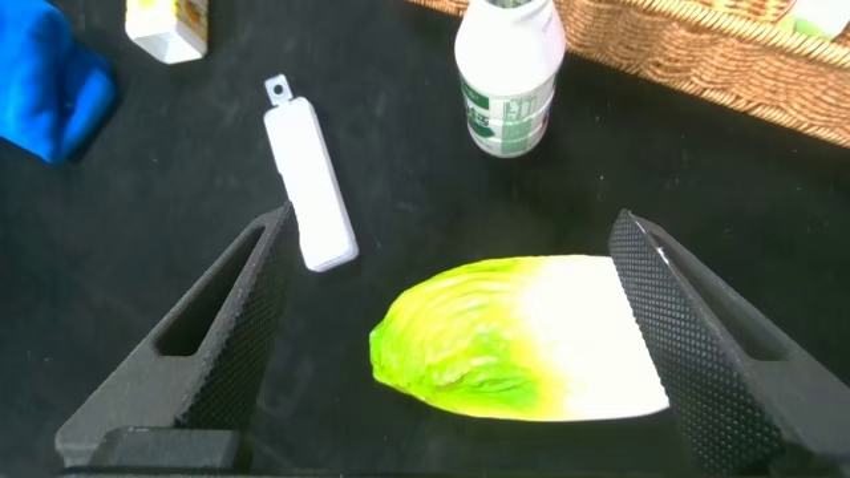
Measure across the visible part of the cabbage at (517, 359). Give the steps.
True span: about 8.3 cm
Opposite edges: (514, 258), (520, 418)
Span in pixels = sqrt((520 - 514)^2 + (418 - 258)^2) = 160 px
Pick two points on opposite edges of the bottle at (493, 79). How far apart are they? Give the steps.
True span: about 4.4 cm
Opposite edges: (461, 79), (554, 79)
Span in pixels = 554 - 461 = 93 px
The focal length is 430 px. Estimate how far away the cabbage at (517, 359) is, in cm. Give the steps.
Distance from the camera = focal length * true span / span in pixels = 430 * 8.3 / 160 = 22.3 cm
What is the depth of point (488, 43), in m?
0.185
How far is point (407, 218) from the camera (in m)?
0.295
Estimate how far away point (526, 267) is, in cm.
22.9
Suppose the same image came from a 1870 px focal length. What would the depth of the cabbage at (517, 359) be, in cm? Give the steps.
Distance from the camera = focal length * true span / span in pixels = 1870 * 8.3 / 160 = 97.0 cm
